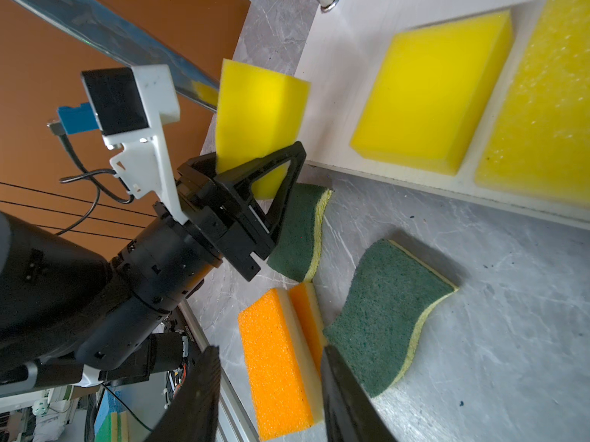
Pushing it away from the image centre, which direction does the green sponge located at (397, 290) go: right or left?
Answer:
Right
Which way should the wrist camera pan, right or left, to bring the coarse yellow sponge located at (442, 64) to the middle of the image?
Answer:
Right
